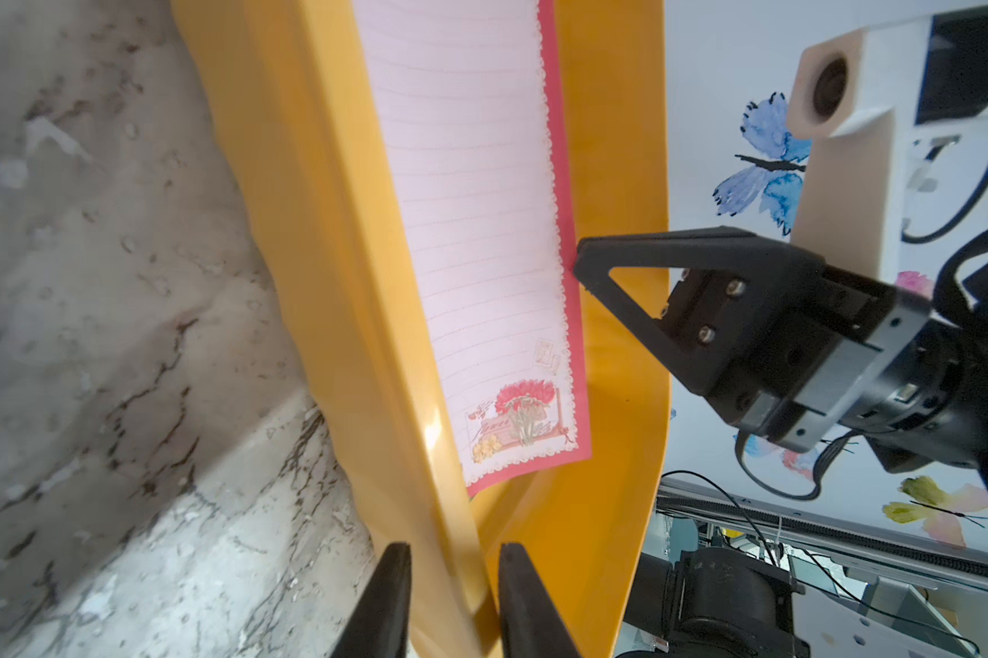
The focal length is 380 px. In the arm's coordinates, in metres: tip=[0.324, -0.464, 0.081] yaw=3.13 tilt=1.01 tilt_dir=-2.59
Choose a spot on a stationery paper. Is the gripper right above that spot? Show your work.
Stationery paper: pixel (464, 72)
Going straight down, the gripper lands at: (310, 501)
Gap right in the image ≈ 0.031 m
Gap up in the image ≈ 0.137 m
Image right, in the arm's axes = (cos(yaw), sin(yaw)) = (cos(3.13), sin(3.13)) = (-1.000, 0.012)
Image up, in the arm's axes = (-sin(yaw), cos(yaw)) = (-0.012, -1.000)
Move = gap right × image right + gap up × image up = 0.031 × (-1.000, 0.012) + 0.137 × (-0.012, -1.000) = (-0.033, -0.137) m
Goal = tip + move = (0.324, -0.464) + (-0.033, -0.137) = (0.291, -0.601) m
Length of the move = √((-0.033)² + (-0.137)²) = 0.141 m
Lined up (within 0.02 m)? 0.141 ≥ 0.02, so no
